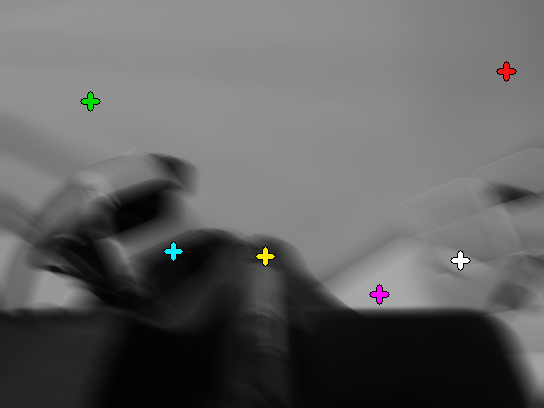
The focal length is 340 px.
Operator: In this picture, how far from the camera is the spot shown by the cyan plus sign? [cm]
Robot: 20.5
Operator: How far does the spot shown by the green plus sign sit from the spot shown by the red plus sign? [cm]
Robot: 64.6
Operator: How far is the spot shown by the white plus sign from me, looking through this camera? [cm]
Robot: 37.5
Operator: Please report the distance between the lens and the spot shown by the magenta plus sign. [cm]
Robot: 56.1
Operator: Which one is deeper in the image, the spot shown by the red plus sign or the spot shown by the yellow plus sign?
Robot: spot shown by the red plus sign
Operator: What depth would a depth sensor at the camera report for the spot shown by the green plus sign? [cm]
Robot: 54.2
